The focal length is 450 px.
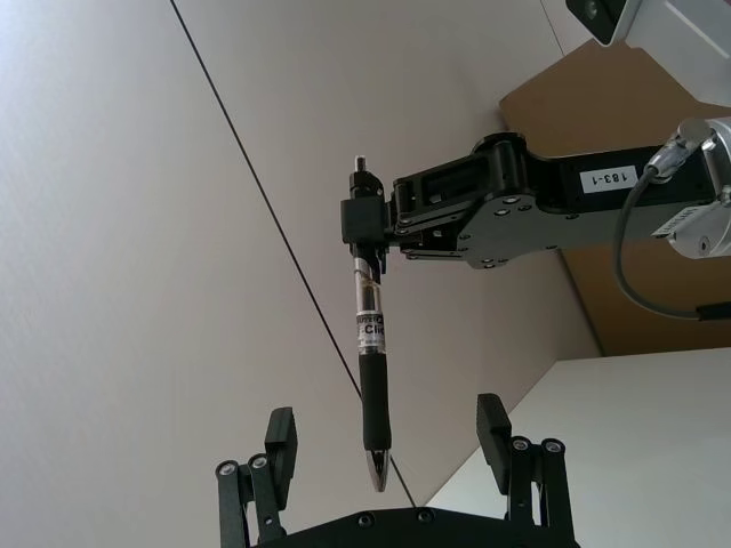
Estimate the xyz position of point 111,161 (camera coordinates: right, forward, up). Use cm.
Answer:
(-28.2, 49.1, 11.6)

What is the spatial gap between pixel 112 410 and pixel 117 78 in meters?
0.369

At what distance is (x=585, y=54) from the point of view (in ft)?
2.380

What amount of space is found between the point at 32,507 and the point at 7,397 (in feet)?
0.319

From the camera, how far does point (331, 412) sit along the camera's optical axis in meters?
0.563

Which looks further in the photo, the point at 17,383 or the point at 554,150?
the point at 554,150

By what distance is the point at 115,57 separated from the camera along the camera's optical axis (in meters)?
0.519

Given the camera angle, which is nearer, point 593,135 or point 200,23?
point 200,23

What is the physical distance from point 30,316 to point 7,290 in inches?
1.22

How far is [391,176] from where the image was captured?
0.705m

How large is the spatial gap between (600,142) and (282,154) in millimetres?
530

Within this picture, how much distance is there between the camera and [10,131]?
0.445 meters

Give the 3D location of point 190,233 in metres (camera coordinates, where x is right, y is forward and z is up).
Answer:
(-0.205, 0.521, 0.039)

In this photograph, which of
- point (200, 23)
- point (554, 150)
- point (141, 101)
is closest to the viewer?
point (141, 101)

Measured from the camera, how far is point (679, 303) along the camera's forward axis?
29.45 inches

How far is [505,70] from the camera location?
939 millimetres

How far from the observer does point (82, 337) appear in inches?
17.24

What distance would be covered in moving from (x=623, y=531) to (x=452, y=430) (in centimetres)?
25.8

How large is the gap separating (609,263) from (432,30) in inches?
21.34

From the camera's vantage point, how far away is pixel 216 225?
540 mm

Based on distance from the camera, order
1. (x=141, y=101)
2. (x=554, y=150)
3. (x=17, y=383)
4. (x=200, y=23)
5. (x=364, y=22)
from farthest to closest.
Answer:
(x=554, y=150), (x=364, y=22), (x=200, y=23), (x=141, y=101), (x=17, y=383)

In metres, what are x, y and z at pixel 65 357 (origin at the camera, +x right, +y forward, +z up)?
(-0.288, 0.426, -0.087)

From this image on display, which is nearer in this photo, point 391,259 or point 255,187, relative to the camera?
point 255,187
